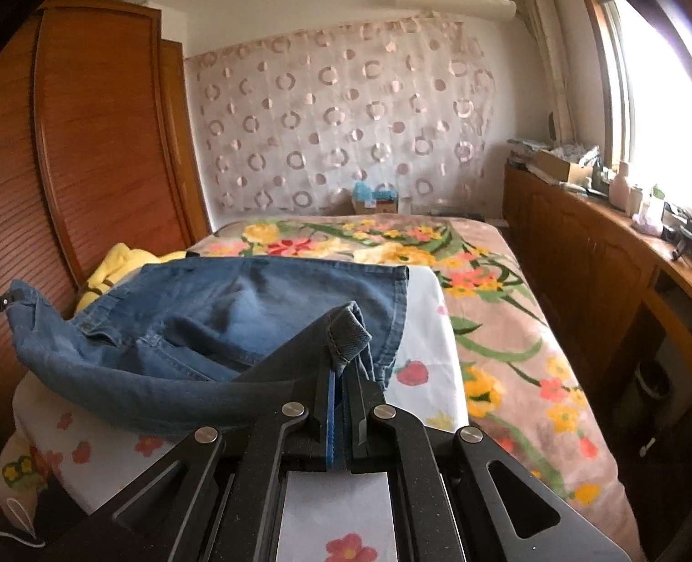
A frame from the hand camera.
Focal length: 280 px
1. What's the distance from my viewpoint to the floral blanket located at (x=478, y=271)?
0.914 m
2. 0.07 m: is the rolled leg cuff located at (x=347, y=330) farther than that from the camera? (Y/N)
Y
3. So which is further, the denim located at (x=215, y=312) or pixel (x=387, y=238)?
pixel (x=387, y=238)
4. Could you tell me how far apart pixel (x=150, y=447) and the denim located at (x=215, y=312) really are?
0.191 m
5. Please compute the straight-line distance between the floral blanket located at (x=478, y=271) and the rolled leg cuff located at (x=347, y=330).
0.930 m
